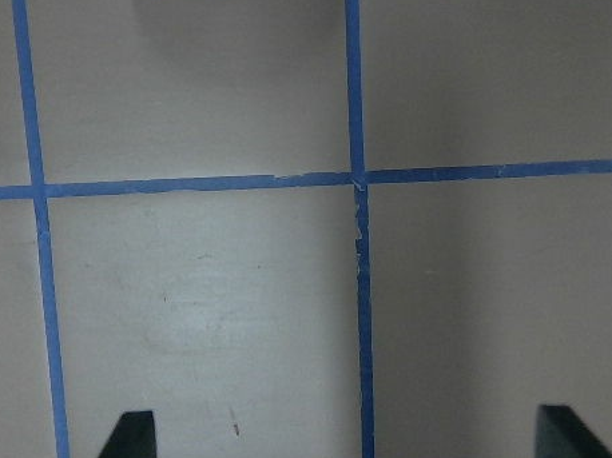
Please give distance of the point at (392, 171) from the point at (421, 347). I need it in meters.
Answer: 0.138 meters
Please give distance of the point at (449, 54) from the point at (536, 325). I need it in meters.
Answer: 0.214 meters
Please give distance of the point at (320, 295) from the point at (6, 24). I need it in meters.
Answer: 0.305 meters
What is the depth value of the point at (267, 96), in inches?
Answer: 17.6 inches
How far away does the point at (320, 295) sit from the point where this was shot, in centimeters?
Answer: 47.5 centimeters
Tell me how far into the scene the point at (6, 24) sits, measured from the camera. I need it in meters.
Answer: 0.439 meters
